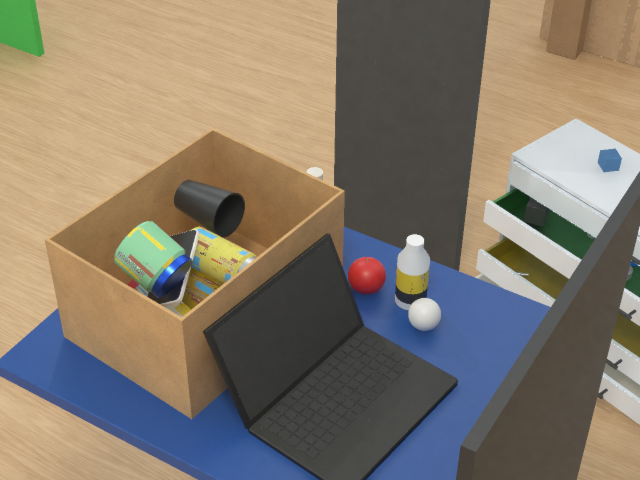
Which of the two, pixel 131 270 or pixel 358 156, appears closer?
pixel 131 270

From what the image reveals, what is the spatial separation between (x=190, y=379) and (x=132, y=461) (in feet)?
3.622

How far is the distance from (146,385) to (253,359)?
0.649 ft

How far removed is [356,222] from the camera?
3308mm

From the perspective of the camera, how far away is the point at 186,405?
5.839 feet

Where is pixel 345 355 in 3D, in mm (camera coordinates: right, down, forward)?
(43, 195, 1885)

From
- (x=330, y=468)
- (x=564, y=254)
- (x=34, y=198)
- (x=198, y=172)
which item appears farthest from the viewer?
(x=34, y=198)

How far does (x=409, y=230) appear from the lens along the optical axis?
10.534 ft

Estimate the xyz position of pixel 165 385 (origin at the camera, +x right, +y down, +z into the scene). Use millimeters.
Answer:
(-247, 233, 1789)

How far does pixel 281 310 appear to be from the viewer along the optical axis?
1801mm

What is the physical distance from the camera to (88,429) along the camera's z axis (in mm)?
2836

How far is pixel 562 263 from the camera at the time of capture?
9.426 ft

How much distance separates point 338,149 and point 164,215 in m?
1.231

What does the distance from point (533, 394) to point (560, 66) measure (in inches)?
112.95

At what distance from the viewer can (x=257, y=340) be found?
5.800 feet

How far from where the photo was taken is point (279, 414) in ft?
5.856

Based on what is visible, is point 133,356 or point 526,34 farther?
point 526,34

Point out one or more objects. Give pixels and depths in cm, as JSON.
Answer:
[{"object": "bottle", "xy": [412, 272], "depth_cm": 193.0}, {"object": "cup", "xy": [210, 206], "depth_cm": 189.4}]
